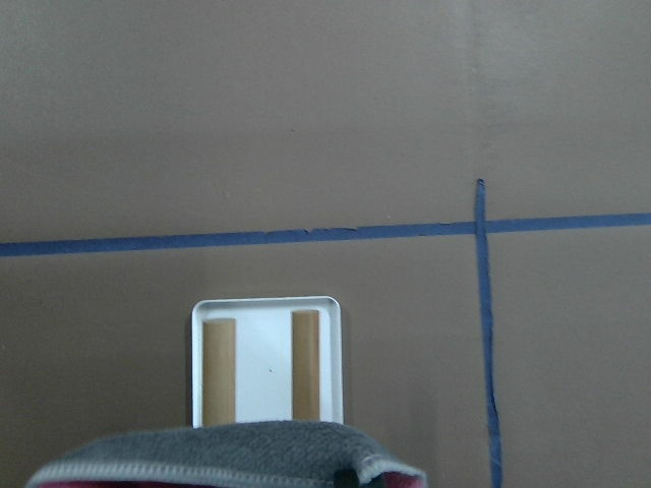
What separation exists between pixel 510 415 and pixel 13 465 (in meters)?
0.364

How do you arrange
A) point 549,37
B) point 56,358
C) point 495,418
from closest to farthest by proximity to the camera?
point 56,358
point 495,418
point 549,37

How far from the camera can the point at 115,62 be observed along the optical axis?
356mm

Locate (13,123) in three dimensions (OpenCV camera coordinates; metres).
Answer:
(-0.230, -0.091, 0.347)

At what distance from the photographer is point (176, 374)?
1.131 feet

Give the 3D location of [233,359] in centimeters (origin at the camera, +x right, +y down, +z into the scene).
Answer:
(-6.8, 8.3, 34.7)

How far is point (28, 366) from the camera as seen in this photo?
13.26 inches

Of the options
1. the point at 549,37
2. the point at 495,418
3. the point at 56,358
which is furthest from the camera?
the point at 549,37

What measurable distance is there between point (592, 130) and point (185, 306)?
350 mm

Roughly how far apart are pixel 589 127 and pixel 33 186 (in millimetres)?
433

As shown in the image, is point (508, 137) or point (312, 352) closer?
point (312, 352)

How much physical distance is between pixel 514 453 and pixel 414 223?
0.630 ft

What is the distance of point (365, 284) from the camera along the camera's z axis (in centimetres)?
36.0

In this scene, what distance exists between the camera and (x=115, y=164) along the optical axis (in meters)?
0.351

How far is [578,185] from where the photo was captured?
379mm

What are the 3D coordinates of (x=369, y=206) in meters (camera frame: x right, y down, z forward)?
(0.034, -0.031, 0.364)

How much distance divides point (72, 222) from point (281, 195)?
0.153m

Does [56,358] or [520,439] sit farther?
[520,439]

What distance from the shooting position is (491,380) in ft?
1.188

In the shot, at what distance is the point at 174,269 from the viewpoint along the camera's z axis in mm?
349

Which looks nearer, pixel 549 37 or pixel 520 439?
pixel 520 439

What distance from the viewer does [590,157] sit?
0.381 m

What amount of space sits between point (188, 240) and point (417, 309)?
0.180 meters
